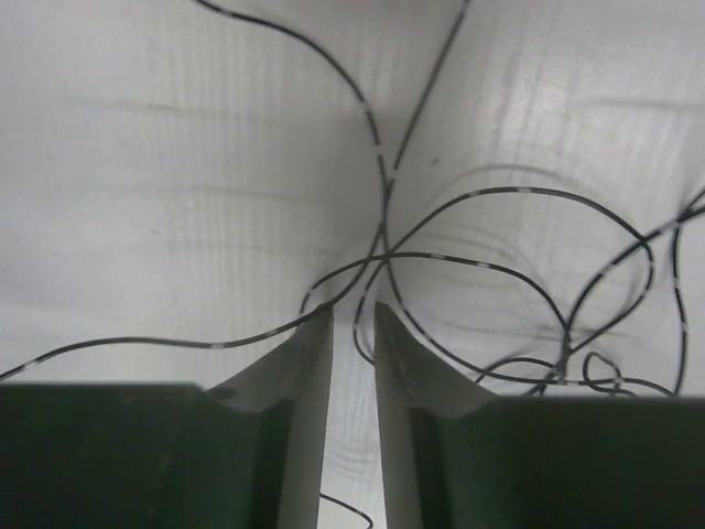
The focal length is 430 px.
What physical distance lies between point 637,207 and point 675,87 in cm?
3.3

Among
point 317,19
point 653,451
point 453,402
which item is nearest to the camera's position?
point 653,451

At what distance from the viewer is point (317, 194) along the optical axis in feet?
0.459

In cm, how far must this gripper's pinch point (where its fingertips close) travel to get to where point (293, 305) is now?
2.4

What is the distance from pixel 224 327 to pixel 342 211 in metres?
0.069

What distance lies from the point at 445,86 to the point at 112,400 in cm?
11.7

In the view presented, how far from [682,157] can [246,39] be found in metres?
0.129

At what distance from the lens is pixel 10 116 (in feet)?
0.471

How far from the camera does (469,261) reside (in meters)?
0.142

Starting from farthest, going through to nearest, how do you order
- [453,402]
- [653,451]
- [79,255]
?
[79,255]
[453,402]
[653,451]

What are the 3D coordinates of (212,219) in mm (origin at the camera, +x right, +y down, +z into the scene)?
(-51, -16, 149)

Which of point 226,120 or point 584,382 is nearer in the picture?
point 226,120

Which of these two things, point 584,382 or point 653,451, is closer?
point 653,451

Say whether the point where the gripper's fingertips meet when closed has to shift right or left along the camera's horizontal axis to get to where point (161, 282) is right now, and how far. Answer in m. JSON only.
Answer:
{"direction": "left", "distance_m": 0.074}

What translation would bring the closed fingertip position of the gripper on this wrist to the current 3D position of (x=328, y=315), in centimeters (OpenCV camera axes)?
(-0.7, -0.2, -1.6)

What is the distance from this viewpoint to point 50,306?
17.5cm

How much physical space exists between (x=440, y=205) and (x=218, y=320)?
95mm

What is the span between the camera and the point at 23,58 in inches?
5.31

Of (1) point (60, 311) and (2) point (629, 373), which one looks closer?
(2) point (629, 373)

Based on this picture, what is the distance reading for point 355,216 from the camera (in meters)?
0.141

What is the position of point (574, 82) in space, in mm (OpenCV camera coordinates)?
(59, -50, 117)

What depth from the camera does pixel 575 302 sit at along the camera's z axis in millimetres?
143

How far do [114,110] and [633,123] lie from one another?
15.8 cm

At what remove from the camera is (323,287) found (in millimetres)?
154

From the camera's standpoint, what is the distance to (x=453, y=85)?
4.77 inches

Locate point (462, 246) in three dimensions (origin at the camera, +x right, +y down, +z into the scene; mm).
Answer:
(34, -7, 141)

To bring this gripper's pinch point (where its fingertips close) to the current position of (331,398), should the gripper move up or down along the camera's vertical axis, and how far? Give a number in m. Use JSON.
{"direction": "down", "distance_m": 0.037}
